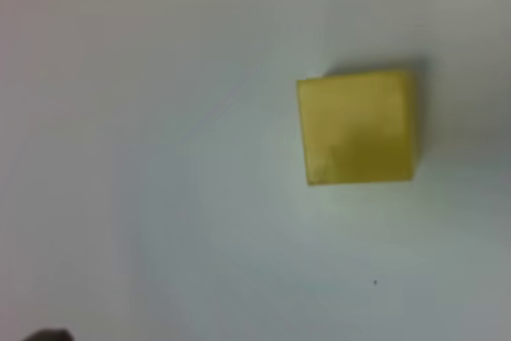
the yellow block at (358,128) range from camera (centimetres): 23.8
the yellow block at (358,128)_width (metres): 0.045
